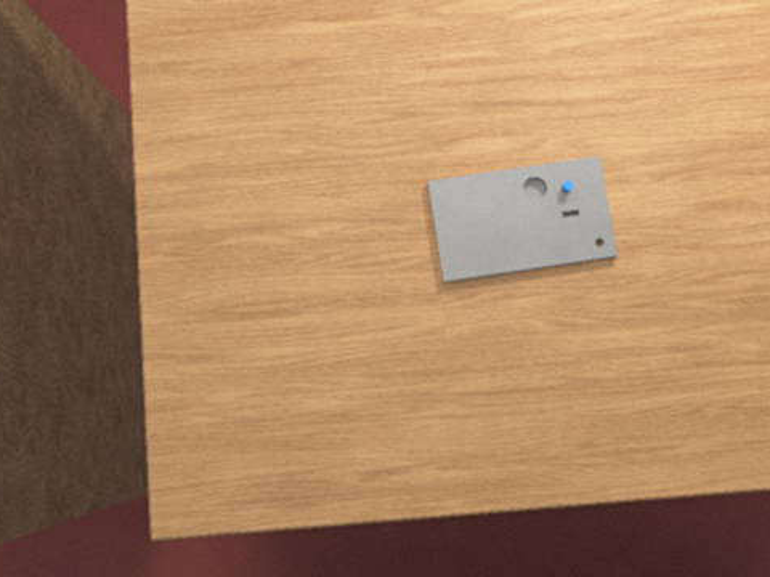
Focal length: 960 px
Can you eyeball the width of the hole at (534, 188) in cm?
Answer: 2.0 centimeters
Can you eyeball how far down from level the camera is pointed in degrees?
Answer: 83°
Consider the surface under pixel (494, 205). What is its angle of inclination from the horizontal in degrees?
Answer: 0°
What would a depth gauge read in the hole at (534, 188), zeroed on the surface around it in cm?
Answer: 0.8 centimeters
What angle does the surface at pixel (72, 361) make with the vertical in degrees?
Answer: 0°
